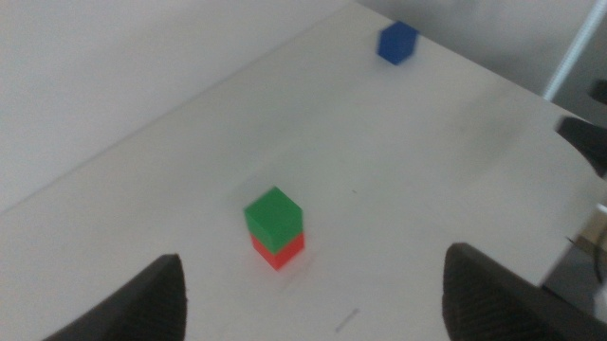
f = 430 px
Q: Depth of the blue cube @ 397,43 from the viewer in inches? No need to be exact. Answer in a sentence.
A: From the lens, the blue cube @ 397,43 is about 30 inches away.
Q: Not the length, the width: how wide is the blue cube @ 397,43 in inches? No need to be exact. Answer in a sentence.
A: The estimated width of the blue cube @ 397,43 is 3 inches.
